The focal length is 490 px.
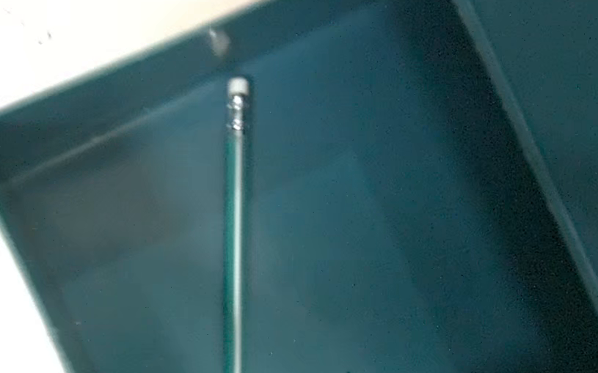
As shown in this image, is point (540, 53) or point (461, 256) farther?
point (461, 256)

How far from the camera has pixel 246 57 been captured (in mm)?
188

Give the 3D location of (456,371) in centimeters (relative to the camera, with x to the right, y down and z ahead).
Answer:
(5.7, 6.8, 21.2)

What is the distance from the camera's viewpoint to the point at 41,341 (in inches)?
8.51

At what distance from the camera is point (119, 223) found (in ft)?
0.57

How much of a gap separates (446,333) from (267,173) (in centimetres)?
9.0

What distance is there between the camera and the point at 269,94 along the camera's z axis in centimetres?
19.8

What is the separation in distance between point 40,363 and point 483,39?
21.2 centimetres

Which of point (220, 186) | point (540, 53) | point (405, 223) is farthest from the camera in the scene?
point (405, 223)

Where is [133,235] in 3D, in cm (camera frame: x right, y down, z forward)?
(-6.0, 1.6, 17.4)

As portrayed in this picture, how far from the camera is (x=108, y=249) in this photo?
170mm

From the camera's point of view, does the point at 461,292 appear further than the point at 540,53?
Yes

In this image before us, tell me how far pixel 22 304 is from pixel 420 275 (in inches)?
7.06

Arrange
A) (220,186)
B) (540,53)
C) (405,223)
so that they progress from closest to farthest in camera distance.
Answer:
(540,53) < (220,186) < (405,223)

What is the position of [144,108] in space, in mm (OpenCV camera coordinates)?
(-55, -27, 174)

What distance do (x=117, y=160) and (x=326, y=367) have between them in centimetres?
10.8

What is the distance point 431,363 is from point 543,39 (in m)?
0.12

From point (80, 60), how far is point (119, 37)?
0.02m

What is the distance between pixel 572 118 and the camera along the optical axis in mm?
134

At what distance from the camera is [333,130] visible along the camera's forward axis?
20.6 cm

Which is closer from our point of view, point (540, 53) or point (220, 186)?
point (540, 53)

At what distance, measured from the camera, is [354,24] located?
213mm

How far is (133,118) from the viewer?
17.6 cm
